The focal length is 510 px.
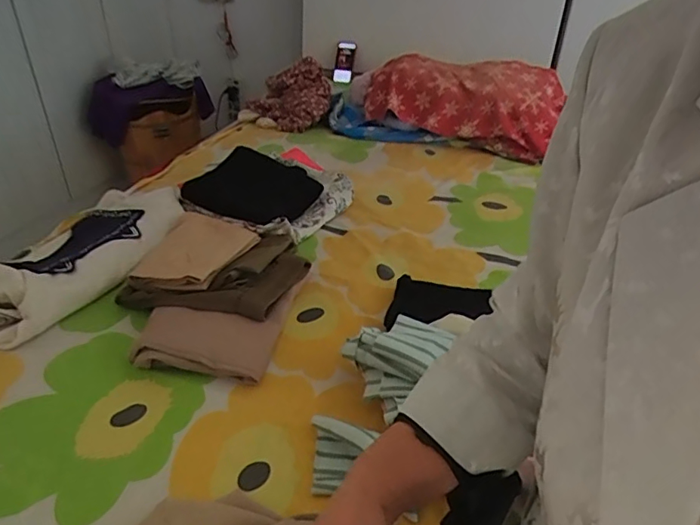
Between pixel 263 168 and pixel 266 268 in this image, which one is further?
pixel 263 168

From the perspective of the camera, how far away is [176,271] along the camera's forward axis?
871mm

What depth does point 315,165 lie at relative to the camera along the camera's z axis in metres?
1.33

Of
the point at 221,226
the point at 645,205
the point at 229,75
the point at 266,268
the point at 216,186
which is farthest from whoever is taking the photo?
the point at 229,75

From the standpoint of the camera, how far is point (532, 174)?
140.0cm

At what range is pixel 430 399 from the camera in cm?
38.4

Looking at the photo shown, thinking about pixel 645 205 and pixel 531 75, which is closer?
pixel 645 205

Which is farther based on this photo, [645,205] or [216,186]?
[216,186]

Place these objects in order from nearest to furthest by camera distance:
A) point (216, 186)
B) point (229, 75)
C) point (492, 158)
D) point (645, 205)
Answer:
point (645, 205) → point (216, 186) → point (492, 158) → point (229, 75)

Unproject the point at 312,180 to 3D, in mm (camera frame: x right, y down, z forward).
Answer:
(-96, -210, 1310)

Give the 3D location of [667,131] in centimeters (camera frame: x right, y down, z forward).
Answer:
(13.1, -5.4, 21.2)

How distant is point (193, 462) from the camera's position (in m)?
0.62

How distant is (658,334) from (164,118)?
2111mm

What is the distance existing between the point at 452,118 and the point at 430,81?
0.15 m

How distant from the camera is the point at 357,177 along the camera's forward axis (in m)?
1.31

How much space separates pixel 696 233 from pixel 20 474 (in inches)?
28.23

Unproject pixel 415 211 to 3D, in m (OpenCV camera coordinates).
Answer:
(0.155, -0.119, 1.215)

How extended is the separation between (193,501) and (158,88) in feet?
6.13

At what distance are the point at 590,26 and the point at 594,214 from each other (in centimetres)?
192.2

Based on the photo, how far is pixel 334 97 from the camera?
1724 millimetres

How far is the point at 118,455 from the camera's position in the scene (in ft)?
2.13

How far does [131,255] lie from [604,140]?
89.2cm

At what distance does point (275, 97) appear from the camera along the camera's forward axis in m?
1.68
